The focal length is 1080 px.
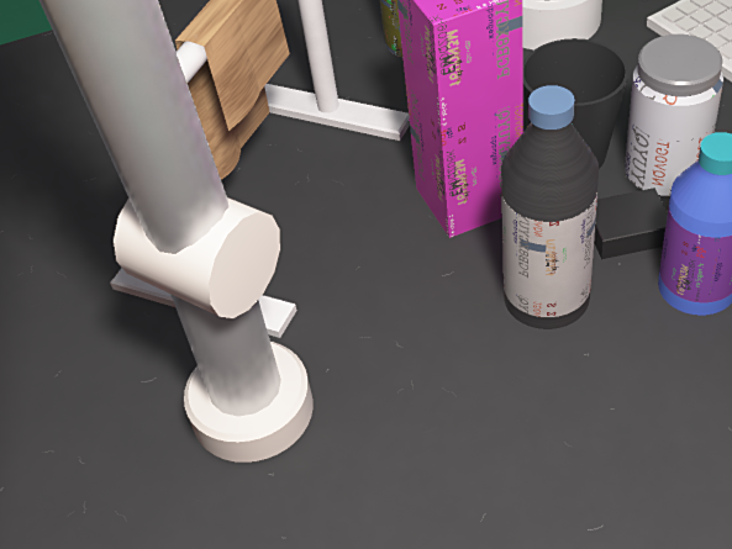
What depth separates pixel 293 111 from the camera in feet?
3.410

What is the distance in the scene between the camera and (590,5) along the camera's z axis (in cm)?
105.3

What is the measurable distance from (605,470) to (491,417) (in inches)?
3.59

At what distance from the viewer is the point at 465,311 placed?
0.865 meters

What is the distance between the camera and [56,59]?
1153 mm

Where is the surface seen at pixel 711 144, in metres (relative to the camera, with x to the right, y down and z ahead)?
(0.241, -0.090, 0.749)

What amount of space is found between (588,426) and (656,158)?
0.810ft

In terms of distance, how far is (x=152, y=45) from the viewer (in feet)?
1.783

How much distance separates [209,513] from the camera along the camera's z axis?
76.8cm

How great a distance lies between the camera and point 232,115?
0.841m

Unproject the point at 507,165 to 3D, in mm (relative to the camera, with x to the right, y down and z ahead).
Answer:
(99, -76, 757)

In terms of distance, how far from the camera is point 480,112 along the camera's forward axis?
83.4 centimetres

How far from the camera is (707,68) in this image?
84.0 cm

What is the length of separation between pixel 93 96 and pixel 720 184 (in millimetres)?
434

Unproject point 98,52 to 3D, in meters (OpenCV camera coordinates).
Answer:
(-0.130, -0.108, 0.532)
